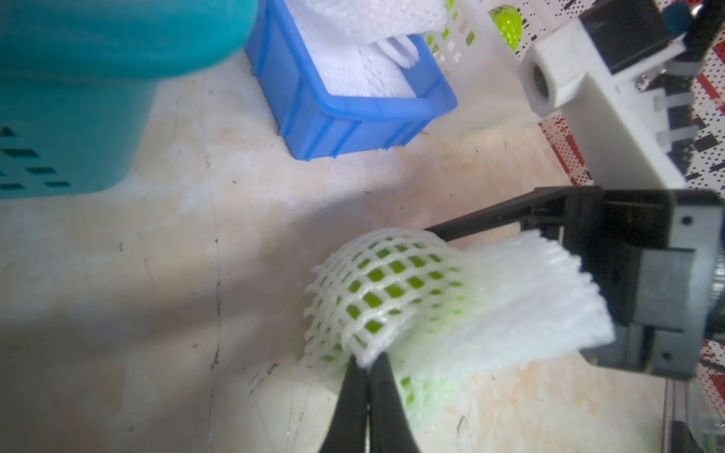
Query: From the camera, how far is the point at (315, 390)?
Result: 0.130 meters.
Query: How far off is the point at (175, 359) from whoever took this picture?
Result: 0.106 meters.
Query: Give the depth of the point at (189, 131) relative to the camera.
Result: 0.142 meters.
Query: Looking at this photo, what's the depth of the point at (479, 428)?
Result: 0.175 meters.
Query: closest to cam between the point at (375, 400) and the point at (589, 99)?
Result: The point at (375, 400).
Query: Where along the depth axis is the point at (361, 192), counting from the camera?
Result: 0.194 meters.
